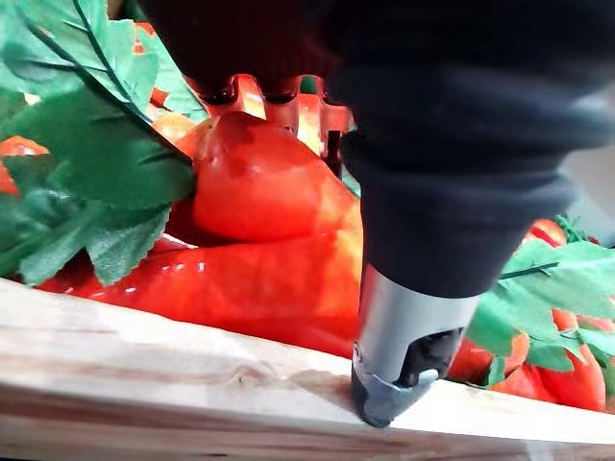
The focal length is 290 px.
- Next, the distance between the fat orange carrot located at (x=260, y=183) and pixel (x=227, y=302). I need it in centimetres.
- About 4.2 cm
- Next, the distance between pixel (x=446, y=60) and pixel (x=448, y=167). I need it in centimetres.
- About 1.6 cm
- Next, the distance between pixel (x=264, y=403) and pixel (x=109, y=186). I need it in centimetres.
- About 8.5 cm
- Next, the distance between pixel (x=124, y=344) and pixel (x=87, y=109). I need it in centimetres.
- About 7.7 cm
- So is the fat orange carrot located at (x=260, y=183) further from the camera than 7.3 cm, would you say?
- Yep
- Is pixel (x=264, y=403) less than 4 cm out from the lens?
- Nope
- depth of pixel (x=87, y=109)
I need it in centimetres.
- About 9.6 cm
